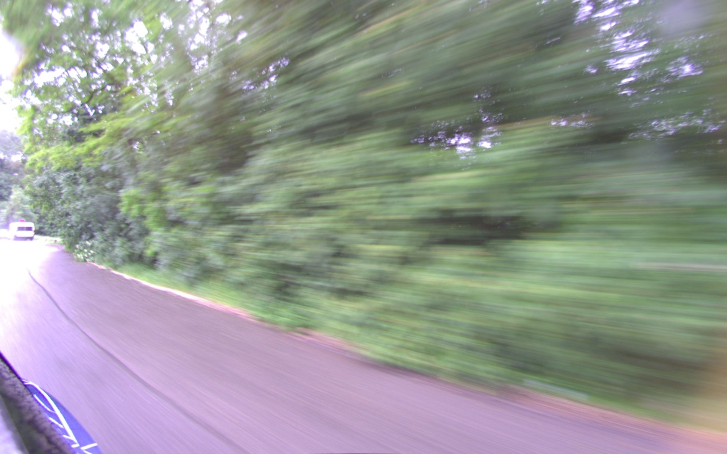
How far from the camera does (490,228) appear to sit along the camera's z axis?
457 cm

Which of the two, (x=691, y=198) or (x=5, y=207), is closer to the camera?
(x=691, y=198)

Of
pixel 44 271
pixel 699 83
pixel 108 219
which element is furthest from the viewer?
pixel 44 271

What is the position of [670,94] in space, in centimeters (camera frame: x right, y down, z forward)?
(258, -106, 312)

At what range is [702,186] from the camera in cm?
266

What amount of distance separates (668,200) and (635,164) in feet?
1.52

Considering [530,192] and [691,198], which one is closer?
[691,198]

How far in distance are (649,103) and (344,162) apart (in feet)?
8.94

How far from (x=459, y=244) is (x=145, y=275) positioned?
11565mm

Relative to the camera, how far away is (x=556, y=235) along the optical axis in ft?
14.1

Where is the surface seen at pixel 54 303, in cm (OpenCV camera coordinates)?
(-658, 165, 821)

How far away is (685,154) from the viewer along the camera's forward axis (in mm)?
3741

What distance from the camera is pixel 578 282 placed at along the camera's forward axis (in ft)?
8.89

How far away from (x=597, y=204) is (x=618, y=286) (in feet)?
4.43

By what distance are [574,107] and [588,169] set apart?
56cm

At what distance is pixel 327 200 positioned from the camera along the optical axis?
14.1 feet

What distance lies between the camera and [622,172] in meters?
3.32

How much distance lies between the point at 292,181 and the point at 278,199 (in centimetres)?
79

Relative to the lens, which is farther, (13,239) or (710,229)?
(13,239)

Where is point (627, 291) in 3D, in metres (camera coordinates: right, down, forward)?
(1.74, 0.42, 2.44)

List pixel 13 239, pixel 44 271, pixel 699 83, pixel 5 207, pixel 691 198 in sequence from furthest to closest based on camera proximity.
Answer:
pixel 5 207 → pixel 13 239 → pixel 44 271 → pixel 699 83 → pixel 691 198

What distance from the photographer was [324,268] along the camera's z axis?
480 cm

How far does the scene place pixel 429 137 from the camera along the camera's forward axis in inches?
158
